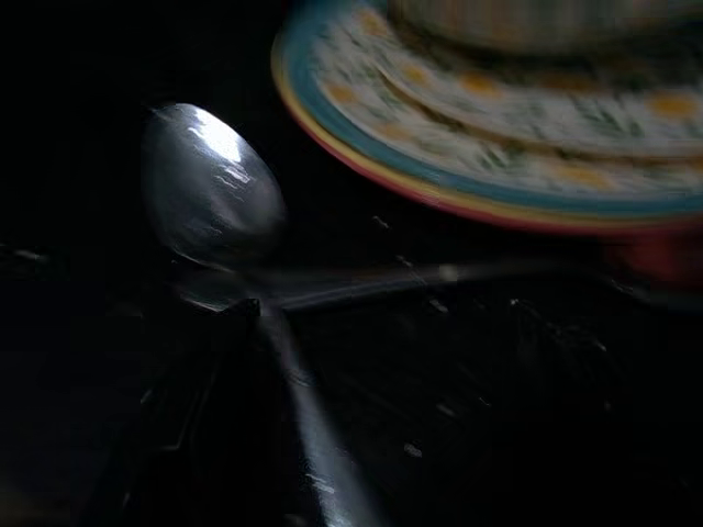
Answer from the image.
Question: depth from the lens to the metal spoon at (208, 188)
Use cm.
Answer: Roughly 13.4 cm from the viewpoint.

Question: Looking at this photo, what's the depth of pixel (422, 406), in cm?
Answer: Looks like 10.0 cm.

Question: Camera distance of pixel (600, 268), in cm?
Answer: Depth: 13.4 cm.

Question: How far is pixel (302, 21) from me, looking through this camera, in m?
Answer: Approximately 0.203 m.

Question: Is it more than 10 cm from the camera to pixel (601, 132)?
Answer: Yes.

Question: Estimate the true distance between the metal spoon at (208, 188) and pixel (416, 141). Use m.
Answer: Just about 0.070 m.

